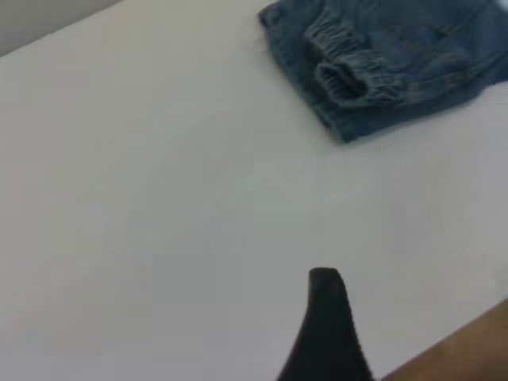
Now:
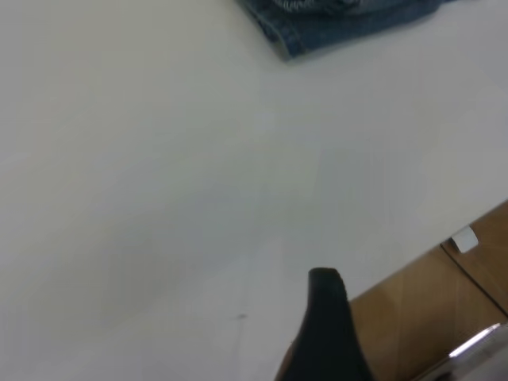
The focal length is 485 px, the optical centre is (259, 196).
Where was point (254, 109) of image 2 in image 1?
[312, 191]
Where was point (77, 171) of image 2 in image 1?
[163, 250]
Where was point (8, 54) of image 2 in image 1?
[104, 146]
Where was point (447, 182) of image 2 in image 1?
[493, 259]
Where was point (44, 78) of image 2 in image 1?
[135, 167]
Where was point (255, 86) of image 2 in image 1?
[313, 170]
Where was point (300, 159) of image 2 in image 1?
[355, 238]
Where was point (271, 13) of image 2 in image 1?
[326, 105]
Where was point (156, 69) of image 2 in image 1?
[227, 157]
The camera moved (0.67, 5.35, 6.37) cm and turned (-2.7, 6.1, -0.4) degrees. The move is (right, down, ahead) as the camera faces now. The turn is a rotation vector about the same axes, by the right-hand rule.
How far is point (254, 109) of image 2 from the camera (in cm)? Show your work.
In image 1: (312, 191)
Lens distortion: small
With the camera's turn undone = (312, 191) rotated by (2.7, -6.1, 0.4) degrees = (260, 168)
Disparity in y = 168 - 109 = 59 px
Pixels from centre = 168 - 196 = -28 px
Depth = (focal length * move down - pixels from centre * move ahead) / disparity = (485 * 5.35 - (-28) * 6.37) / 59 = (2594.75 - (-178.36)) / 59 = 2773.11 / 59 = 47.0 cm
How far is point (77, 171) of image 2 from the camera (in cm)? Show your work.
In image 1: (163, 250)
Lens distortion: small
With the camera's turn undone = (163, 250) rotated by (2.7, -6.1, 0.4) degrees = (108, 227)
Disparity in y = 227 - 171 = 56 px
Pixels from centre = 227 - 196 = 31 px
Depth = (focal length * move down - pixels from centre * move ahead) / disparity = (485 * 5.35 - 31 * 6.37) / 56 = (2594.75 - 197.47) / 56 = 2397.28 / 56 = 42.8 cm
